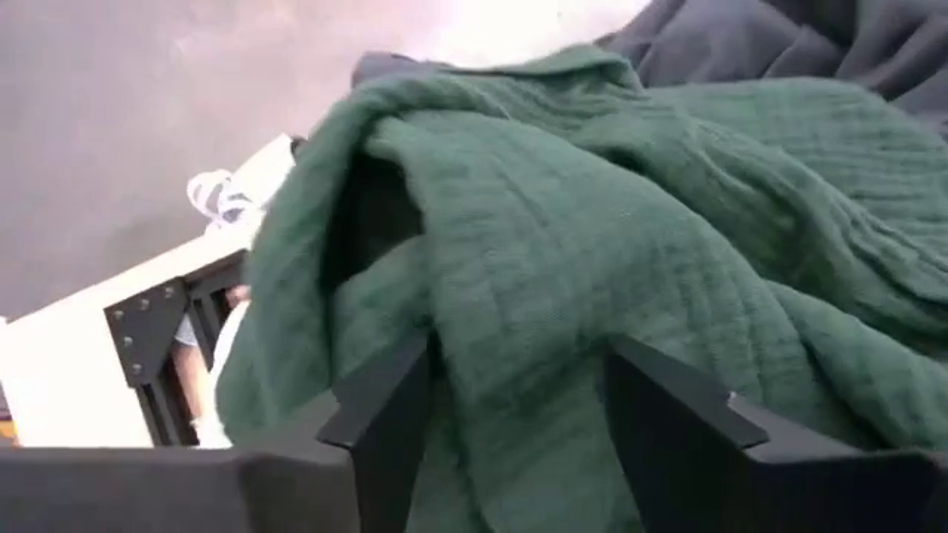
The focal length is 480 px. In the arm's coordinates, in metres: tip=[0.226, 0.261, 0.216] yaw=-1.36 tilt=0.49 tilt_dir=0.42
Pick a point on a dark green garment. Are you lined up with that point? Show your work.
Dark green garment: pixel (805, 276)
Spot straight below the gripper: (521, 354)
Error right in the picture ≈ 0.072 m
Error up in the picture ≈ 0.018 m
Picture right, in the arm's axes = (cos(yaw), sin(yaw)) = (cos(-1.36), sin(-1.36)) = (0.209, -0.978)
Picture up, in the arm's axes = (-sin(yaw), cos(yaw)) = (0.978, 0.209)
Move = error right × picture right + error up × picture up = 0.072 × (0.209, -0.978) + 0.018 × (0.978, 0.209) = (0.033, -0.067) m
New position = tip + move = (0.226, 0.261) + (0.033, -0.067) = (0.259, 0.194) m
Distance to move = √(0.033² + (-0.067)²) = 0.075 m
Lined up (within 0.02 m)? 0.075 ≥ 0.02, so no
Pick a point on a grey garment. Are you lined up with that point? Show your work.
Grey garment: pixel (870, 43)
Spot straight below the gripper: (521, 354)
Error right in the picture ≈ 0.162 m
Error up in the picture ≈ 0.137 m
Picture right, in the arm's axes = (cos(yaw), sin(yaw)) = (cos(-1.36), sin(-1.36)) = (0.209, -0.978)
Picture up, in the arm's axes = (-sin(yaw), cos(yaw)) = (0.978, 0.209)
Move = error right × picture right + error up × picture up = 0.162 × (0.209, -0.978) + 0.137 × (0.978, 0.209) = (0.168, -0.130) m
New position = tip + move = (0.226, 0.261) + (0.168, -0.130) = (0.394, 0.131) m
Distance to move = √(0.168² + (-0.130)²) = 0.212 m
Lined up (within 0.02 m)? 0.212 ≥ 0.02, so no
